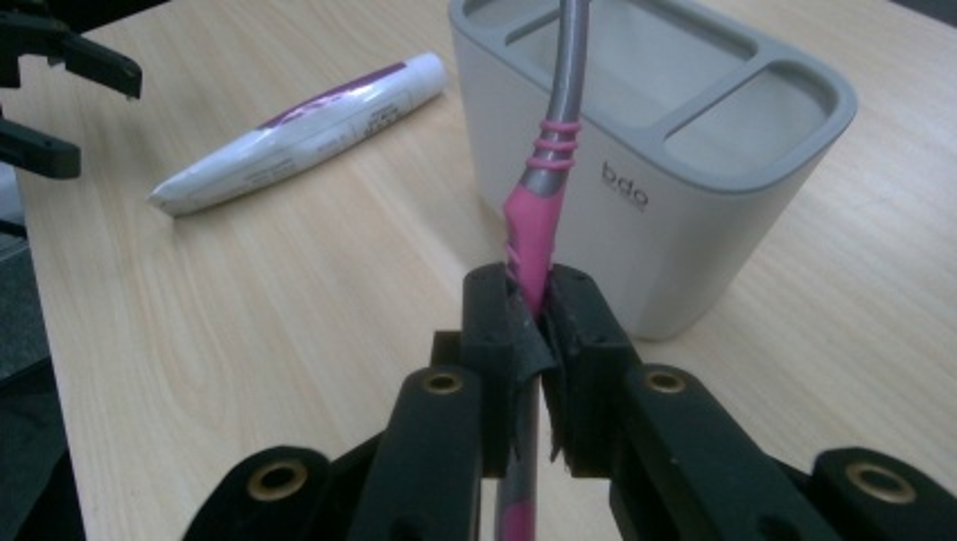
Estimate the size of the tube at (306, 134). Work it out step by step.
Actual size: about 19.1 cm
Edge pixels: (162, 207), (440, 68)
Apparent size = sqrt((440 - 162)^2 + (207 - 68)^2) = 311 px
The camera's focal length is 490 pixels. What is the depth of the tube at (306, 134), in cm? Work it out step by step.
Distance from the camera = focal length * actual size / apparent size = 490 * 19.1 / 311 = 30.1 cm
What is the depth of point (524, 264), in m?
0.085
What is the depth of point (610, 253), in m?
0.202
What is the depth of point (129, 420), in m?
0.234
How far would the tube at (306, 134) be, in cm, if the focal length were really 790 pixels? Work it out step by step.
Distance from the camera = focal length * actual size / apparent size = 790 * 19.1 / 311 = 48.5 cm
